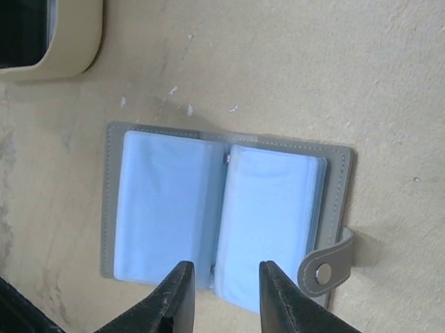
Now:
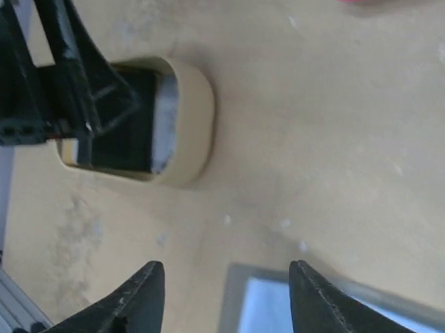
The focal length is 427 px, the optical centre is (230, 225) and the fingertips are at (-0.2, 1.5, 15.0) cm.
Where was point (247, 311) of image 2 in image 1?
[125, 167]
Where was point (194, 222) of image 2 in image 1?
[94, 112]
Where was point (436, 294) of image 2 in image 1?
[306, 125]
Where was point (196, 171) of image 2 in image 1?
[90, 61]
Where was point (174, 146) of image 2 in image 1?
[55, 27]
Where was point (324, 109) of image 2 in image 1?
out of view
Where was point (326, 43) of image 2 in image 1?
out of view
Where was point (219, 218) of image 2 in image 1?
[115, 102]
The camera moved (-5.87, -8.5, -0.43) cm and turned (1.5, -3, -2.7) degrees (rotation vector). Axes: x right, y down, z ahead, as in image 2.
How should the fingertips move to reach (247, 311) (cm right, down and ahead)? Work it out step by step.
Match in image 1: (125, 167)
Lens distortion: small
Without the rotation = (125, 167) rotated by (-1.5, 3, 2.7) degrees = (151, 175)
Disparity in y = 175 - 311 = -136 px
Pixels from centre = 175 - 225 = -50 px
Depth = (focal length * move down - pixels from centre * move ahead) / disparity = (427 * (-8.5) - (-50) * (-0.43)) / (-136) = (-3629.5 - 21.5) / (-136) = -3651 / (-136) = 26.8 cm
Right of the camera = (x - centre x) * depth / focal length = (247 - 230) * 26.8 / 427 = 1.1 cm
Down from the camera = (y - centre y) * depth / focal length = (311 - 225) * 26.8 / 427 = 5.4 cm
From the fingertips = (right, down, depth) - fingertips = (1.1, 5.4, 26.8) - (-0.2, 1.5, 15.0) = (1.3, 3.9, 11.8) cm
Between the fingers? no
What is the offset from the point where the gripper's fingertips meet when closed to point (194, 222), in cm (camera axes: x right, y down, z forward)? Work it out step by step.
Match in image 1: (94, 112)
Lens distortion: small
Without the rotation = (94, 112) rotated by (-1.5, 3, 2.7) degrees = (124, 120)
Disparity in y = 120 - 222 = -102 px
Pixels from centre = 120 - 225 = -105 px
Depth = (focal length * move down - pixels from centre * move ahead) / disparity = (427 * (-8.5) - (-105) * (-0.43)) / (-102) = (-3629.5 - 45.15) / (-102) = -3674.65 / (-102) = 36.0 cm
Right of the camera = (x - centre x) * depth / focal length = (194 - 230) * 36.0 / 427 = -3.0 cm
Down from the camera = (y - centre y) * depth / focal length = (222 - 225) * 36.0 / 427 = -0.3 cm
From the fingertips = (right, down, depth) - fingertips = (-3.0, -0.3, 36.0) - (-0.2, 1.5, 15.0) = (-2.8, -1.8, 21.0) cm
Between the fingers? no
